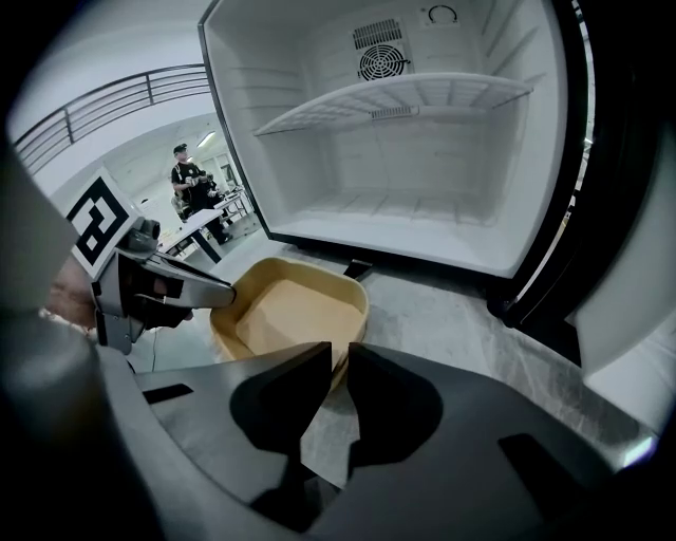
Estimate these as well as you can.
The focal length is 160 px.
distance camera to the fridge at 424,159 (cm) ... 25
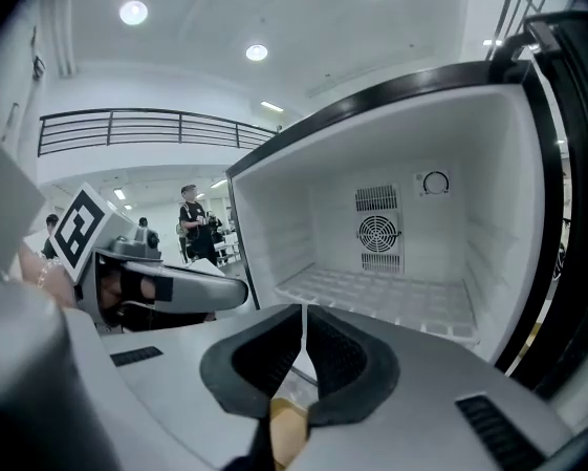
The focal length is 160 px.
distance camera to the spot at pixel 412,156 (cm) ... 21
